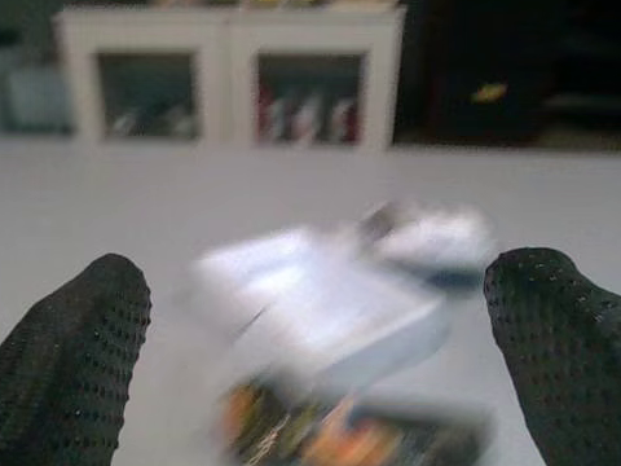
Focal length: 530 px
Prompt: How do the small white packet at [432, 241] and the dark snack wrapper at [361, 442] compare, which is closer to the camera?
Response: The dark snack wrapper is closer.

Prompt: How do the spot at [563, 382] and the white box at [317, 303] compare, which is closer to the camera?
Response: The spot at [563, 382] is closer.

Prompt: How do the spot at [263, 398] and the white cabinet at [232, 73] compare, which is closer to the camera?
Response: The spot at [263, 398] is closer.

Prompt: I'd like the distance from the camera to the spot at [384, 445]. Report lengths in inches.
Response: The spot at [384, 445] sits about 8.8 inches away.

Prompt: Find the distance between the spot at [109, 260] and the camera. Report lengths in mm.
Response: That's 94 millimetres.

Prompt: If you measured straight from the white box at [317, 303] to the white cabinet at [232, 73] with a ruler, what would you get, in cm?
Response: ~84.5 centimetres

